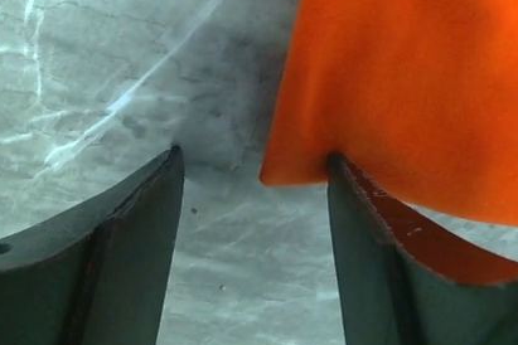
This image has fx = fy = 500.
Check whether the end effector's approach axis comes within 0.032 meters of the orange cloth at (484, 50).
nope
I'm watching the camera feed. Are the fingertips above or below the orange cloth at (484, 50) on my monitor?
below
